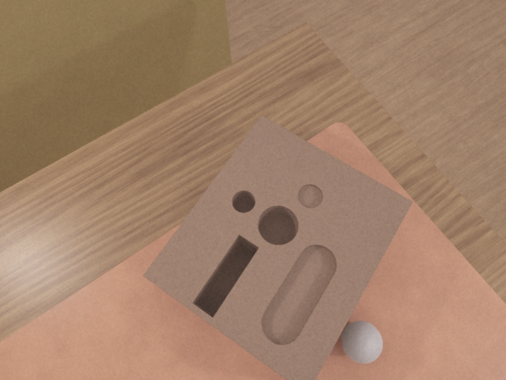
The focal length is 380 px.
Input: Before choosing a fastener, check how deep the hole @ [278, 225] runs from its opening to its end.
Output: approx. 29 millimeters
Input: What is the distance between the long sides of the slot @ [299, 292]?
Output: approx. 37 millimeters
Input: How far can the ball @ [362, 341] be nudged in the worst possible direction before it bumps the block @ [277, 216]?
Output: approx. 8 millimeters
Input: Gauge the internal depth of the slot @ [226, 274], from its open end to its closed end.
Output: approx. 47 millimeters
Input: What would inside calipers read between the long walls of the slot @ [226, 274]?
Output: approx. 24 millimeters
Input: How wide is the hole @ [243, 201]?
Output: approx. 24 millimeters
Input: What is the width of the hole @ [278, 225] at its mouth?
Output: approx. 41 millimeters
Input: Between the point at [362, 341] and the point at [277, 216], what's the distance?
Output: approx. 149 millimeters
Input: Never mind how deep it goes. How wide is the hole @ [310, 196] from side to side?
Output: approx. 26 millimeters
